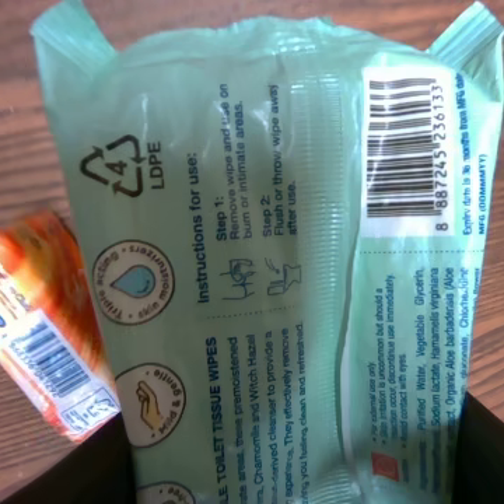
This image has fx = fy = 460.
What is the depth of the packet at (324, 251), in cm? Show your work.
Actual size ≈ 6.4 cm
Opposite edges: (83, 251), (482, 251)
Size in the image = 482 − 83 = 399 px
Depth = focal length × actual size ÷ size in the image = 460 × 6.4 ÷ 399 = 7.4 cm
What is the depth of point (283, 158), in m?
0.071
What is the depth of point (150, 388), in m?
0.072
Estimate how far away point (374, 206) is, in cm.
7.6
